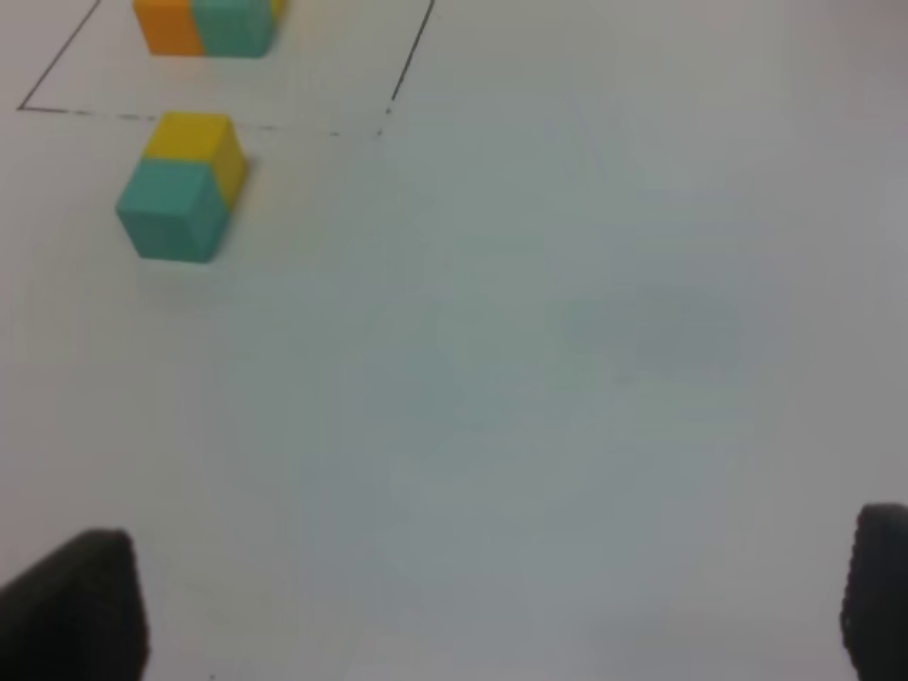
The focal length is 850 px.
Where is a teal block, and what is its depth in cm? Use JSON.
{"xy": [172, 209], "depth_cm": 42.6}
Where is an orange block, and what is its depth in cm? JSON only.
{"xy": [168, 24], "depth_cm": 54.1}
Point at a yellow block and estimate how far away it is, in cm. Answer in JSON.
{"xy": [203, 138], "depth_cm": 45.7}
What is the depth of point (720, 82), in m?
0.51
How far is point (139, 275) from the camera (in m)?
0.44
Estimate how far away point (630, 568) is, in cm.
33.3
